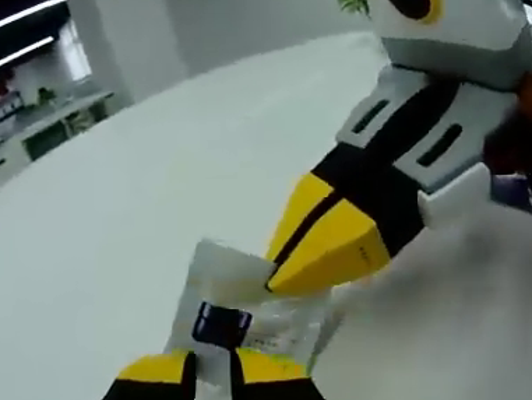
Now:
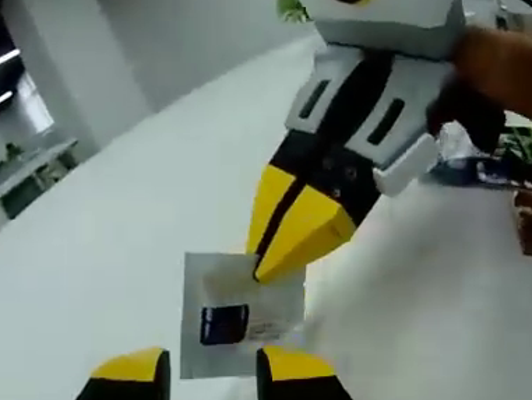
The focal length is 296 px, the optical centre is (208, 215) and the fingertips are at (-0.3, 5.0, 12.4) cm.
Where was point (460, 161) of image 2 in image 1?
[512, 181]
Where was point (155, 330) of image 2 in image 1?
[156, 319]
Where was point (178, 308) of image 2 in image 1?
[178, 296]
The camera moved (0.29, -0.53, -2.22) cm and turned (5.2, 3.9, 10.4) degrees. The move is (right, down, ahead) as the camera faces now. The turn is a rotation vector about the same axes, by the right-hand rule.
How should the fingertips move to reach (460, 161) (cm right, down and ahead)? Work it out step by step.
In image 1: (512, 181)
Lens distortion: too large to triangulate
Depth ~ 18.1 cm
Right of the camera ~ 21.5 cm
Down from the camera ~ -4.6 cm
Offset = (right, down, depth) - fingertips = (21.5, -4.6, 18.1) - (-0.3, 5.0, 12.4) = (21.8, -9.6, 5.7) cm
Would closing now pinch that exact spot? no
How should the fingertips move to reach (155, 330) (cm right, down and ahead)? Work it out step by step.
In image 1: (156, 319)
Lens distortion: too large to triangulate
Depth ~ 19.3 cm
Right of the camera ~ -3.6 cm
Down from the camera ~ 8.0 cm
Offset = (right, down, depth) - fingertips = (-3.6, 8.0, 19.3) - (-0.3, 5.0, 12.4) = (-3.3, 3.0, 6.9) cm
Would closing now pinch that exact spot? no
